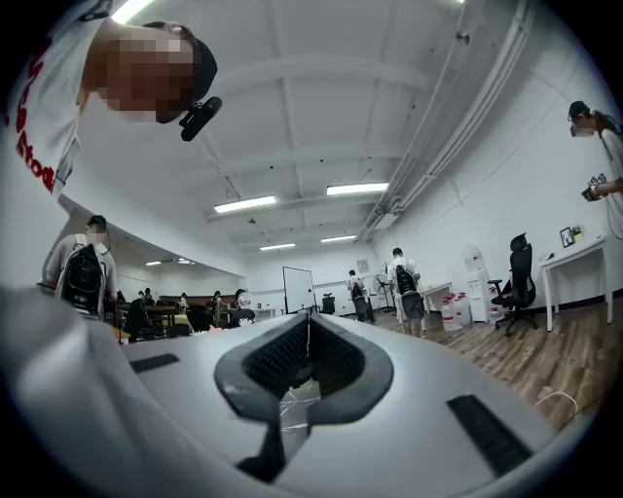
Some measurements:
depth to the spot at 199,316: 2.01 m
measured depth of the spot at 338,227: 5.35 m
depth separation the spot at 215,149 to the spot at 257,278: 3.32 m
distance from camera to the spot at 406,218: 3.75 m
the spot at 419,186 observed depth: 2.55 m
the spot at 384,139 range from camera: 2.46 m
